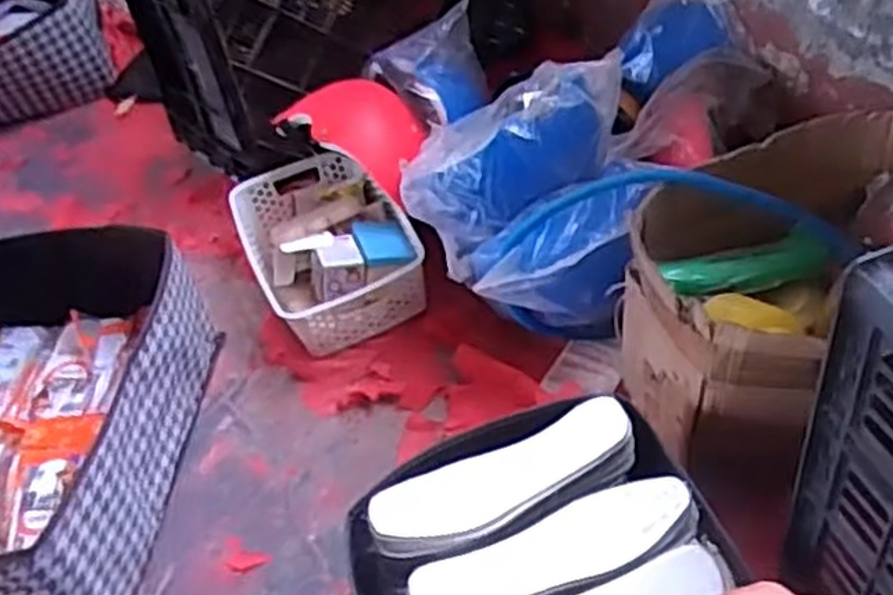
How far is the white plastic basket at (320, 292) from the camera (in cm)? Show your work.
Edge pixels: (292, 162), (367, 340)
Real size ≈ 25.7 cm
Size in pixels = √((367 - 292)² + (340 - 162)²) = 193 px
Focal length ≈ 890 px
Depth = focal length · real size / size in pixels = 890 · 25.7 / 193 = 118.5 cm
